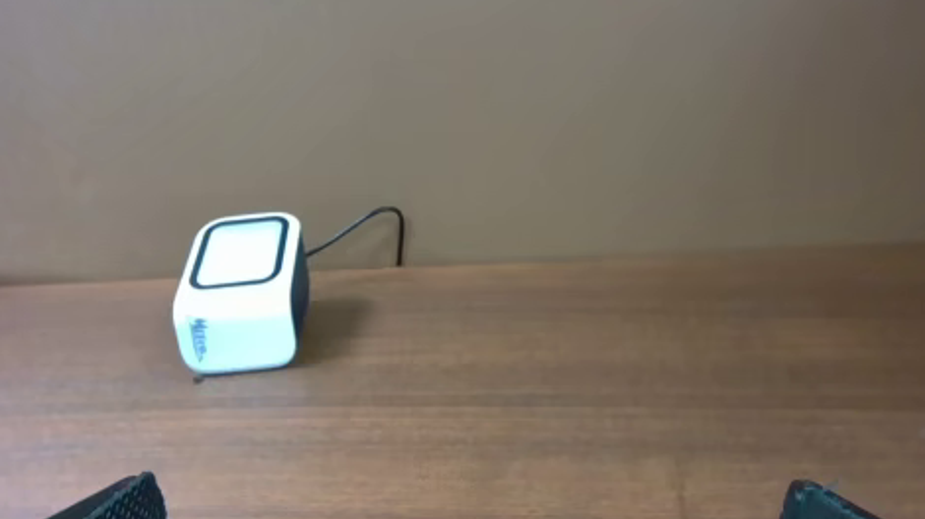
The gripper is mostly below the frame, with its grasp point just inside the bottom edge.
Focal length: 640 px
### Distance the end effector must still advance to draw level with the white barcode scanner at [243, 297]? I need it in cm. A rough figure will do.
35cm.

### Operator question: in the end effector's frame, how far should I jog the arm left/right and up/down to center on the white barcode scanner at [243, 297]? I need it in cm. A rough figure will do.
Left 17cm and down 14cm.

